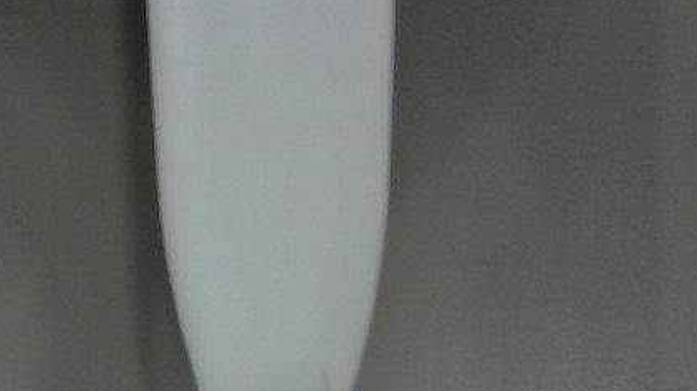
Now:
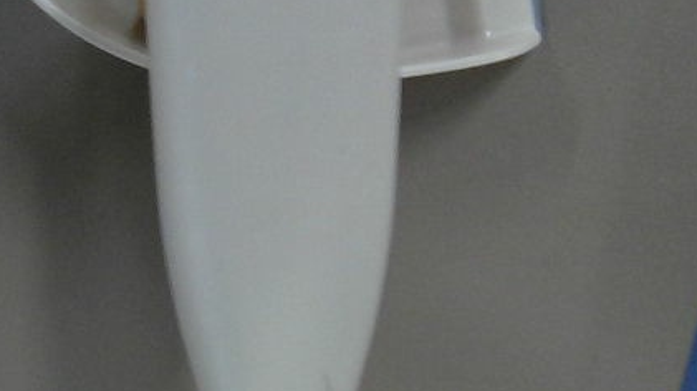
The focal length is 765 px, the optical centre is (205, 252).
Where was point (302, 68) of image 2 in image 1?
moved
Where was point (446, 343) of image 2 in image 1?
[14, 256]
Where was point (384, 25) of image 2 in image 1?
moved
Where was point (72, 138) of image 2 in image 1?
out of view
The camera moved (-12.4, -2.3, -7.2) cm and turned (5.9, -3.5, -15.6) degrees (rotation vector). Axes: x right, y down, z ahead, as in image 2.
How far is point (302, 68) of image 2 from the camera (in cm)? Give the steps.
In image 1: it moved, so can't triangulate
Estimated depth ≈ 11.2 cm
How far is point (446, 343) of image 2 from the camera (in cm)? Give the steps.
In image 1: (14, 256)
Lens distortion: small
Corrected for the turn = (14, 256) rotated by (-5.9, 3.5, 15.6) degrees = (57, 289)
Shift in x = 57 - 446 = -389 px
Pixels from centre = 57 - 205 = -148 px
Depth = (focal length · move right - pixels from centre · move ahead) / shift = (765 · (-12.4) - (-148) · (-7.2)) / (-389) = (-9486 - 1065.6) / (-389) = -10551.6 / (-389) = 27.1 cm
